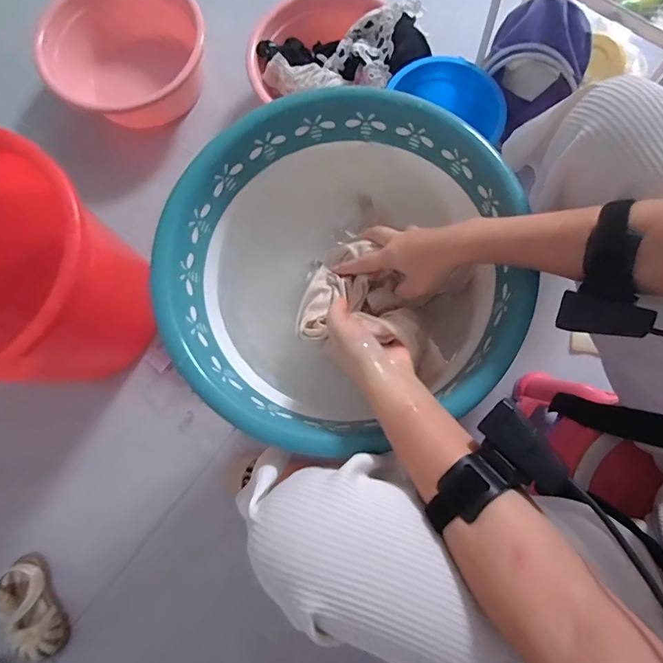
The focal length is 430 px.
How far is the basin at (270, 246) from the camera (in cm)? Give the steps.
Opposite edges: (149, 277), (539, 277)
Physical size ~ 43.2 cm
Apparent size = 539 - 149 = 390 px
Depth = focal length * physical size / apparent size = 430 * 43.2 / 390 = 47.6 cm
